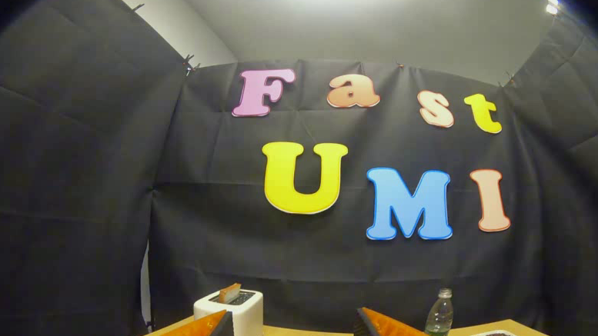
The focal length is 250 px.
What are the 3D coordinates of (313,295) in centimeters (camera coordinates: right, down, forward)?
(4.8, 47.1, 71.7)

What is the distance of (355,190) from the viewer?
866 millimetres

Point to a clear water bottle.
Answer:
[439,313]

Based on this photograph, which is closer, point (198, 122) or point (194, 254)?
point (194, 254)

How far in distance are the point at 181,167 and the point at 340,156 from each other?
623 millimetres

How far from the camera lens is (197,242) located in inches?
32.27

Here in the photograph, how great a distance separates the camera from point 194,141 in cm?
99.4

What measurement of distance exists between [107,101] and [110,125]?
115 millimetres

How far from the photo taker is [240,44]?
2.258 m

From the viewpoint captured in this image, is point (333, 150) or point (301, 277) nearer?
point (301, 277)

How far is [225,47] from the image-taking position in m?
2.218

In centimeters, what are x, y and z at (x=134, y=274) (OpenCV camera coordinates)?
(-61.3, 40.8, 69.9)

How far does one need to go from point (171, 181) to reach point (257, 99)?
53.7 cm

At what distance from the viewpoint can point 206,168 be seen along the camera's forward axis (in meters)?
0.939

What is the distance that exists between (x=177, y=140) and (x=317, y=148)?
0.597 metres

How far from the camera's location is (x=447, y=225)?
78.4 cm

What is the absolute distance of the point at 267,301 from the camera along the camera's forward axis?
28.27 inches
